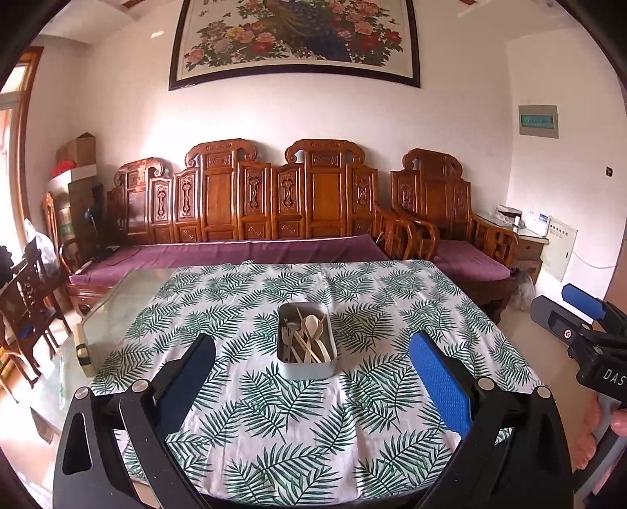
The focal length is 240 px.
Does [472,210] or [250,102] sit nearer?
[250,102]

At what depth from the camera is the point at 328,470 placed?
0.280 metres

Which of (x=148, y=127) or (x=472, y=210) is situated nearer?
(x=148, y=127)

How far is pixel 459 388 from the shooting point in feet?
0.222

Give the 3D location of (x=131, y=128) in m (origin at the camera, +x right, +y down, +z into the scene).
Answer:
(-1.416, -1.078, 1.238)

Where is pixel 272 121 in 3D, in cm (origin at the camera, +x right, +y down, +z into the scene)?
(-26.6, -95.9, 137.2)

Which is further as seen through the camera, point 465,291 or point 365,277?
point 465,291

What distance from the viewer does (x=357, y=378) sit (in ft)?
1.511

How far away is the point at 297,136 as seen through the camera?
1.425 meters

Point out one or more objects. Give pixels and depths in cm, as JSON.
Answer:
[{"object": "grey tin", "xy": [307, 366], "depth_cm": 44.0}, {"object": "white cloth", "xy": [298, 423], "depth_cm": 36.5}, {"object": "carved wooden sofa", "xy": [274, 208], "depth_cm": 150.9}, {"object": "utensils", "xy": [308, 341], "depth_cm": 53.7}]

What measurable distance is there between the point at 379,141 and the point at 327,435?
65.53 inches

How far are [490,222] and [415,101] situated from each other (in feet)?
3.376

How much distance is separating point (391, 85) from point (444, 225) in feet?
3.619

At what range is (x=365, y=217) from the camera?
155.8 cm

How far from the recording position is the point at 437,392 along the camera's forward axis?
0.081 metres

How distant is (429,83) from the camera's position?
1.257 m

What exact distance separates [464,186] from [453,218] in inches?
11.46

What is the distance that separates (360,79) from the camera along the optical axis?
1.265 meters
